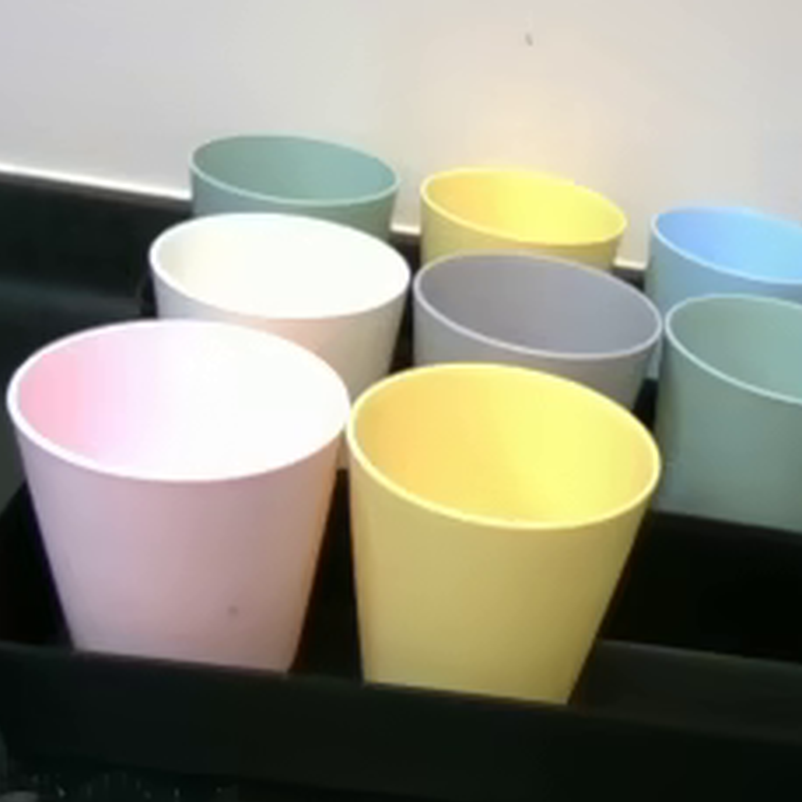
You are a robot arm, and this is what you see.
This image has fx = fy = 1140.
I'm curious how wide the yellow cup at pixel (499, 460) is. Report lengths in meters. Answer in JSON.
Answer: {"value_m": 0.063}
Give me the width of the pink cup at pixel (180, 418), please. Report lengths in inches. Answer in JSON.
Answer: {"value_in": 2.6}
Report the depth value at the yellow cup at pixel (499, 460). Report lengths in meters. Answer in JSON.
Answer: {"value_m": 0.304}
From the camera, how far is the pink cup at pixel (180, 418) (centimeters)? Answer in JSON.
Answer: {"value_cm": 29.3}
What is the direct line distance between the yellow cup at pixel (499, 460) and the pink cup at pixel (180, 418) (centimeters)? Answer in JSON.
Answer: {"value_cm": 8.3}
